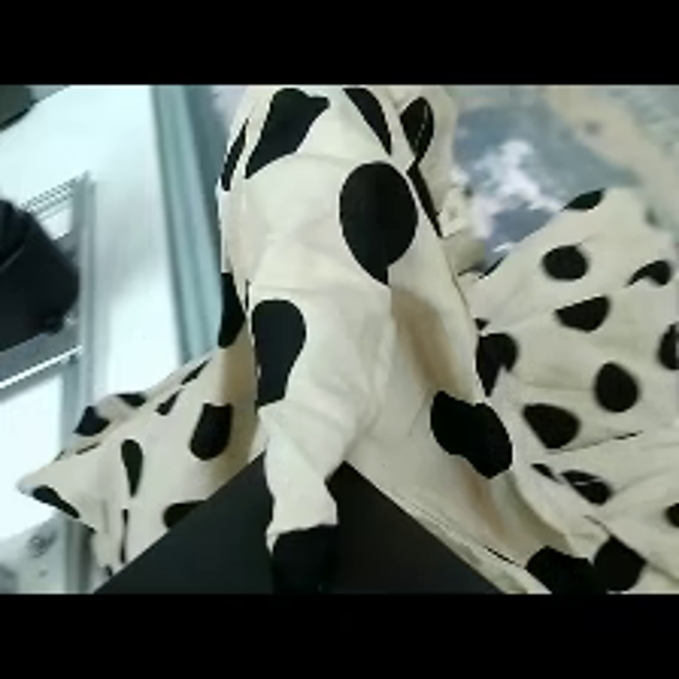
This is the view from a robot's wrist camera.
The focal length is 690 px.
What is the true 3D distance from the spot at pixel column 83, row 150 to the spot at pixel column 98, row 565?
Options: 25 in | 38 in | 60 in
25 in
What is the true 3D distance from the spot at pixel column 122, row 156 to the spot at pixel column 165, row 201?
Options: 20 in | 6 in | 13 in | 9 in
6 in
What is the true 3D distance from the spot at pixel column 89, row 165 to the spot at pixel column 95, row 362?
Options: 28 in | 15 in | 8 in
15 in
